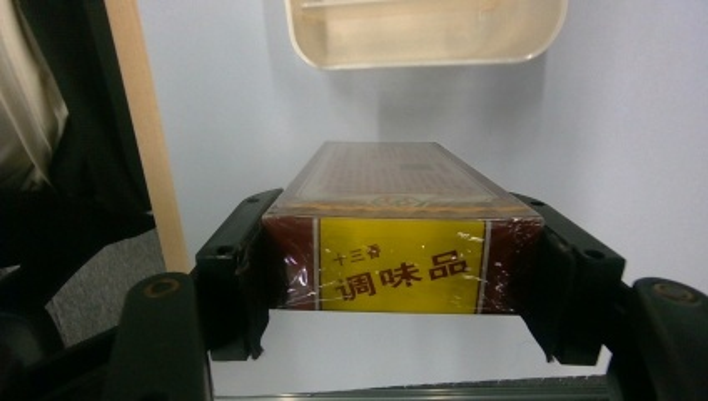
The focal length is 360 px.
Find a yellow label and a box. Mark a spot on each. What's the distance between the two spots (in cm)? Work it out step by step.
Yellow label: at (399, 264), depth ≈ 6.7 cm
Box: at (401, 236), depth ≈ 6.5 cm
Offset across the image ≈ 0.5 cm
Depth offset = 6.7 − 6.5 = 0.2 cm
Straight-line distance = √(offset across the image² + depth offset²) = √(0.5² + 0.2²) = 0.5 cm
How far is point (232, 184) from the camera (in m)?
0.30
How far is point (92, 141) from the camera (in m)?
0.34
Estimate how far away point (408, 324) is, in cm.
33.8
